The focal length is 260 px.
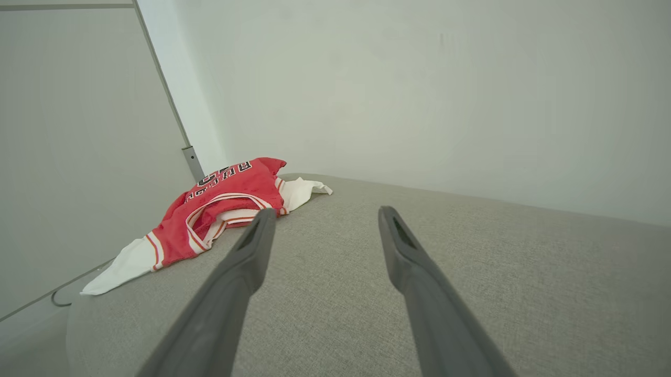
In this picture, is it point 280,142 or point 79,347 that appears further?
point 280,142

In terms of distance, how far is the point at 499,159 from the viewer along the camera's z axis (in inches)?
20.16

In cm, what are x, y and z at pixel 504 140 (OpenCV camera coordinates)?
(32.4, -12.9, 49.3)

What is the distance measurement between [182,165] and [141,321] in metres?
0.922

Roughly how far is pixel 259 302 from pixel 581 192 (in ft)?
1.856

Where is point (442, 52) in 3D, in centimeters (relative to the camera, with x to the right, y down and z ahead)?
(20.5, -30.0, 49.3)

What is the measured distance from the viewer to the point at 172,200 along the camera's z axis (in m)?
1.048

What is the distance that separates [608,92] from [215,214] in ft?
2.090

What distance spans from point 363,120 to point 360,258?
46.8cm

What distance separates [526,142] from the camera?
0.473 meters

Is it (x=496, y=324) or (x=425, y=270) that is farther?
(x=496, y=324)

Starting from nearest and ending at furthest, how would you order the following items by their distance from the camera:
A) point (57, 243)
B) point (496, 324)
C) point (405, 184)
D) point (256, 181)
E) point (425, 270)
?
point (425, 270) < point (496, 324) < point (256, 181) < point (405, 184) < point (57, 243)

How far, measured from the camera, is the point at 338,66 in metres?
0.640

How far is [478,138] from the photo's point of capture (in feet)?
1.699

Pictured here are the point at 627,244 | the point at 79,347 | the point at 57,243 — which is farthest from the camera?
the point at 57,243

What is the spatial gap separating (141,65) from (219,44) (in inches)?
11.96

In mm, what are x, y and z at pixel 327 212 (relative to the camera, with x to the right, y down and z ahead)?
(-13, 8, 401)

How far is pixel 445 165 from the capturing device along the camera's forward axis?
58.2 cm

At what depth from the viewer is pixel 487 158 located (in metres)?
0.523

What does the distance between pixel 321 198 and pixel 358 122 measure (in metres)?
0.310

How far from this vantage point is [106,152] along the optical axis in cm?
86.1

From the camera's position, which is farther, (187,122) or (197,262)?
(187,122)

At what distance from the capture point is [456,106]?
1.700 ft
